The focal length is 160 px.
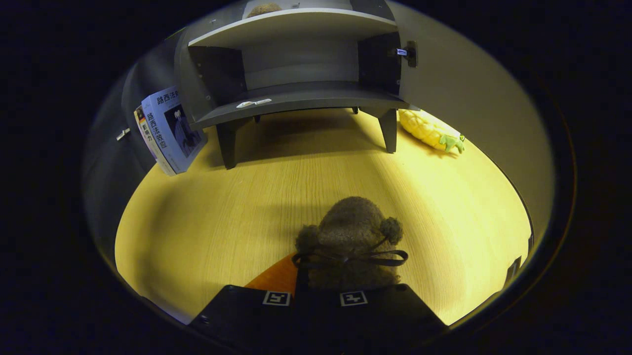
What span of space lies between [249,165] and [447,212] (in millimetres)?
378

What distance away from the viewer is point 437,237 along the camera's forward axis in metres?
0.172

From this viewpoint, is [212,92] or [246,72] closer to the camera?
[212,92]

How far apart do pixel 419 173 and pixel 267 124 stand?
0.445 m

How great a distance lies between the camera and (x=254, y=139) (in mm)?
387

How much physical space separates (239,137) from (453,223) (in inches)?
21.32

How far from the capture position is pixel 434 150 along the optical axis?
0.320 metres

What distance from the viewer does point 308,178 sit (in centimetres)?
27.3

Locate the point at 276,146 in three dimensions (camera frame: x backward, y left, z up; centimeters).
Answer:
(-35.3, 10.0, 9.8)

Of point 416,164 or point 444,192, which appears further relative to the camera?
point 416,164

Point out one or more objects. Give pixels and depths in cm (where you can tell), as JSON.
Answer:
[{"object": "plush pineapple", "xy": [429, 130], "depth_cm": 28.0}, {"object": "fuzzy brown shoe", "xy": [351, 236]}, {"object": "dark bow", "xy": [345, 259]}, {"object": "small latch", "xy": [407, 52]}, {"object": "table", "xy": [207, 222], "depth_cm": 20.5}, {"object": "square black-and-white marker", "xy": [353, 298]}]

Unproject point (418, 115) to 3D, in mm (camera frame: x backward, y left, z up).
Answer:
(-288, -228, 181)

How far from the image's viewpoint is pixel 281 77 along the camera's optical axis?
38.6cm

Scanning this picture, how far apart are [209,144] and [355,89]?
43.6cm

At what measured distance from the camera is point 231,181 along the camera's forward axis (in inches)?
10.76

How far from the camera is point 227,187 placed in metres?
0.263

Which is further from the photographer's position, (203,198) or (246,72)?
(246,72)

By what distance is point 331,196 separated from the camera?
24.1cm
